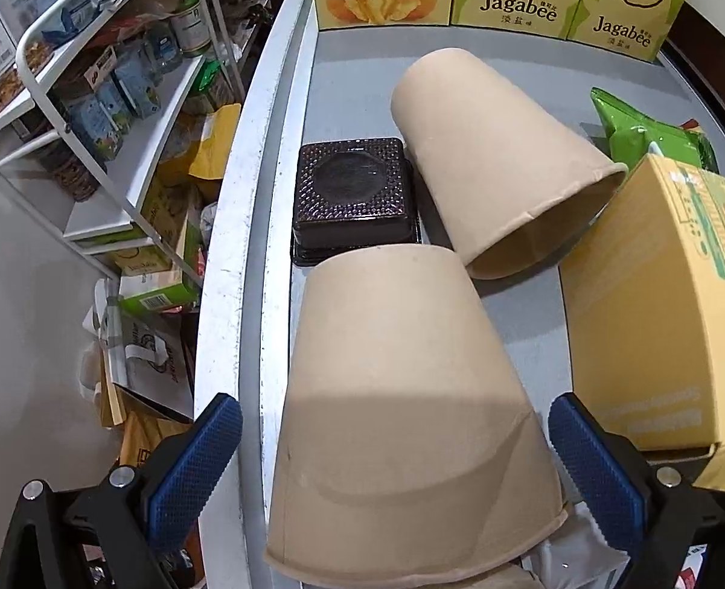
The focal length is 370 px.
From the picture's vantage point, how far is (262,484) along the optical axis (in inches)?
4.70

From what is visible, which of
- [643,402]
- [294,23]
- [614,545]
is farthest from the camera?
[294,23]

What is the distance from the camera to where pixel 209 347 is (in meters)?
0.12

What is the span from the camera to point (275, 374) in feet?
0.45

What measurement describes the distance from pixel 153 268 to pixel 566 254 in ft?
2.13

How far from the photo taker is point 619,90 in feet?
0.65

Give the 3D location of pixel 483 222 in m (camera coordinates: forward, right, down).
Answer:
(0.111, 0.038, -0.023)

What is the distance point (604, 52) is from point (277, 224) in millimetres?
308

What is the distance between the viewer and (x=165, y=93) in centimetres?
56.3

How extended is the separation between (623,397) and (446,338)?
6.1 centimetres

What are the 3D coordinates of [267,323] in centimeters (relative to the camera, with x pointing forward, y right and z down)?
(14.4, -3.8, 1.1)

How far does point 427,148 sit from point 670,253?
0.09 meters

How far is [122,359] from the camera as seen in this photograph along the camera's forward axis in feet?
1.74

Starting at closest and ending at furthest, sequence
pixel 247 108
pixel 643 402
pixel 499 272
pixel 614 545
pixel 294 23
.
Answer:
pixel 614 545
pixel 643 402
pixel 499 272
pixel 247 108
pixel 294 23

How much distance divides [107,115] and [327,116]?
526 millimetres

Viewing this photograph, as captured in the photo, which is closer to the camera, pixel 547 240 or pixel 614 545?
pixel 614 545

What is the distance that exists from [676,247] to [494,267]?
0.245 ft

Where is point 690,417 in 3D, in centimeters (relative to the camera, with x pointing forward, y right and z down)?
(5.7, 7.5, 2.9)

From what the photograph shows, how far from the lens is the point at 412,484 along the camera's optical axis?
7.7 centimetres

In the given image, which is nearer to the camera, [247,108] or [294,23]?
[247,108]

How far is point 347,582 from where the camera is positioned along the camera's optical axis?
0.07 metres

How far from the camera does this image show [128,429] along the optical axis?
491 millimetres

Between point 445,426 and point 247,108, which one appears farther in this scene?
point 247,108
